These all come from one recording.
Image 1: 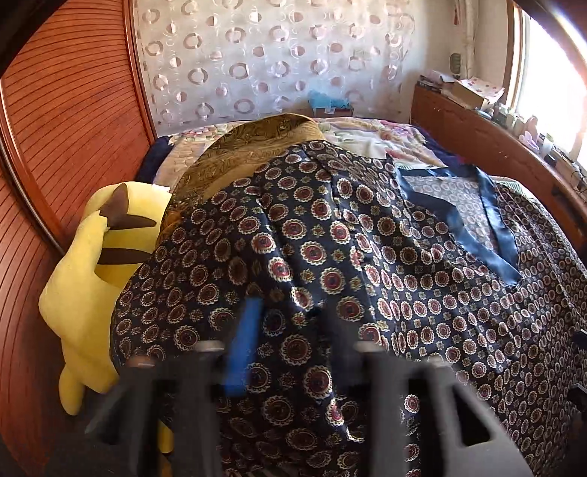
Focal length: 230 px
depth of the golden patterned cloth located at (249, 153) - 23 cm
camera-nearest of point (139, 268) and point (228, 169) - point (139, 268)
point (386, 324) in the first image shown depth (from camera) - 12 cm
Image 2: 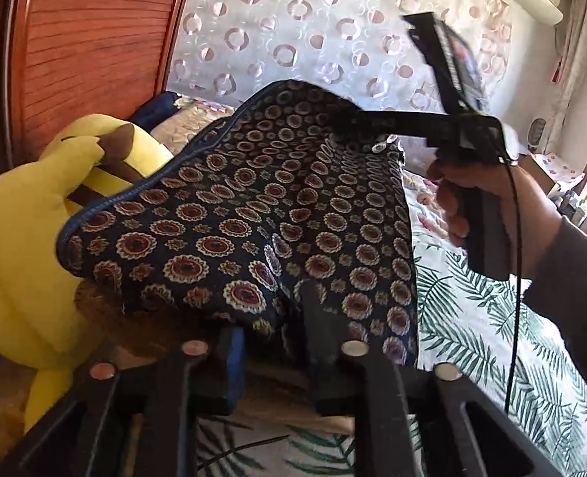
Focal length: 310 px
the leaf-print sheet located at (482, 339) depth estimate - 27 cm
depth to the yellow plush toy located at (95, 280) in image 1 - 21 cm
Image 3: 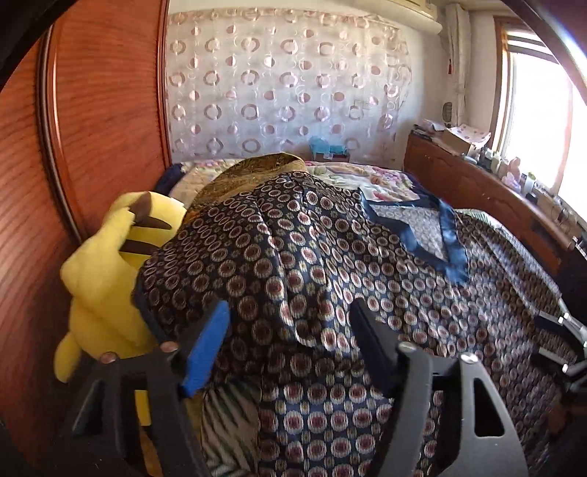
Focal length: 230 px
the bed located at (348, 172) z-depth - 126 cm
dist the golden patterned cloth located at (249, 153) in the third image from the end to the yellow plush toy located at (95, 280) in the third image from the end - 25 cm
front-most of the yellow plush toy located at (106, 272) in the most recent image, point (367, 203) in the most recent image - the yellow plush toy located at (106, 272) in the most recent image
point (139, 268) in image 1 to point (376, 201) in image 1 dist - 21 cm
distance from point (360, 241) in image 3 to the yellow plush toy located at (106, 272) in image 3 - 35 cm
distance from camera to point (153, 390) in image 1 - 5 cm
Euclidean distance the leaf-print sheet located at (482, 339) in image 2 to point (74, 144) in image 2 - 49 cm
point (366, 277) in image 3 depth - 23 cm
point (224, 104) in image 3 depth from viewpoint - 160 cm
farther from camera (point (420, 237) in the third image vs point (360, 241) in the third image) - point (420, 237) in the third image
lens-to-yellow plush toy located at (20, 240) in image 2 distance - 19 cm
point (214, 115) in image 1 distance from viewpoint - 163 cm
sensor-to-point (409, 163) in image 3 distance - 196 cm
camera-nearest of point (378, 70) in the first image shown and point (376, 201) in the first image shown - point (376, 201) in the first image shown
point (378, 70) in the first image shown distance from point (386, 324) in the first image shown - 213 cm
